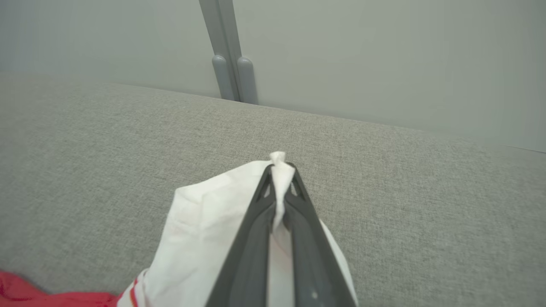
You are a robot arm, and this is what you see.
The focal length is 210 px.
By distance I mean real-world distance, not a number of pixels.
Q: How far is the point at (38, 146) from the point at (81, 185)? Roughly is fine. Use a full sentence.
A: A string stretched from the point at (38, 146) to the point at (81, 185) would measure 9 cm.
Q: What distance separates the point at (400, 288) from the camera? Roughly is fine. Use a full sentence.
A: The range from the camera to the point at (400, 288) is 13 cm.
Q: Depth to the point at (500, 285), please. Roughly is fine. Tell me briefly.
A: The depth of the point at (500, 285) is 13 cm.
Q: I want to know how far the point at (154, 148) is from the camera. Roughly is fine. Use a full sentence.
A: The camera sees the point at (154, 148) at a depth of 20 cm.
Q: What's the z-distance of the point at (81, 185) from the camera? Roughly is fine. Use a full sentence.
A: Seen from the camera, the point at (81, 185) lies at a depth of 17 cm.
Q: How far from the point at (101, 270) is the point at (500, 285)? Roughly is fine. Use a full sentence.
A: The direct distance between the point at (500, 285) and the point at (101, 270) works out to 26 cm.
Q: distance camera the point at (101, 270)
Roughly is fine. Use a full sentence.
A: Measured from the camera, the point at (101, 270) is 13 cm away.
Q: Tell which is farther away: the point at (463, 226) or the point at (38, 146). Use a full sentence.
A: Measured from the camera, the farther of the point at (463, 226) and the point at (38, 146) is the point at (38, 146).
